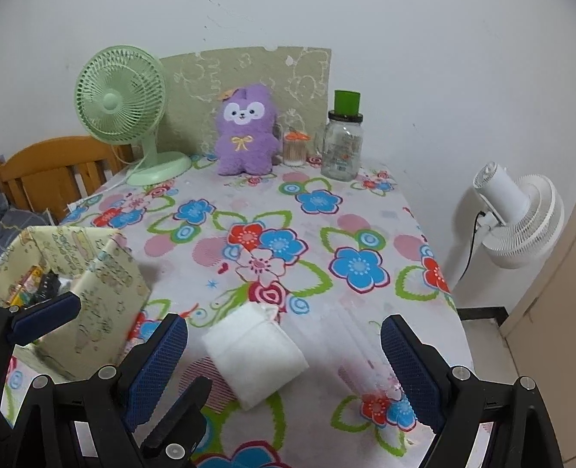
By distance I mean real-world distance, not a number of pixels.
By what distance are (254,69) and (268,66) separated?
37mm

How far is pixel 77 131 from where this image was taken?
0.62 meters

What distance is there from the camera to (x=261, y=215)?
0.43 meters

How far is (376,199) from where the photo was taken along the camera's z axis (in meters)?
0.49

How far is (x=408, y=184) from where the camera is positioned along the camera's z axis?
69.3cm

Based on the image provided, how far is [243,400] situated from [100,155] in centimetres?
80.4

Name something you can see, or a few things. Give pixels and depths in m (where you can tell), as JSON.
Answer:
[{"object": "white fan", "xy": [518, 217]}, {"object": "folded white cloth", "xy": [255, 355], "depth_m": 0.214}, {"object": "glass jar", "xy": [344, 144]}, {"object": "purple plush toy", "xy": [247, 131], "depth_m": 0.527}, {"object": "green fan", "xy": [122, 101], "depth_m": 0.385}, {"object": "table", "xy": [329, 217], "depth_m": 0.432}]

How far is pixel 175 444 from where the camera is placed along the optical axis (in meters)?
0.07

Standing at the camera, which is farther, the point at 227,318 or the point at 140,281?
the point at 140,281

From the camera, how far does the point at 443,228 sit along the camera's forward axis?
766 millimetres

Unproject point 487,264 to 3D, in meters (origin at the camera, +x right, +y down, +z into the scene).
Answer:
(0.814, 0.114, 0.849)

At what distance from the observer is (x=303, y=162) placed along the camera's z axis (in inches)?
24.22

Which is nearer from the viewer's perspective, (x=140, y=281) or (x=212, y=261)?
(x=140, y=281)

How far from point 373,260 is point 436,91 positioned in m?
0.51

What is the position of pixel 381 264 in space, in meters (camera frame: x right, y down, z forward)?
(0.128, 0.041, 0.345)

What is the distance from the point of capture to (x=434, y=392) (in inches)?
2.41

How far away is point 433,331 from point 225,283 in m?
0.25
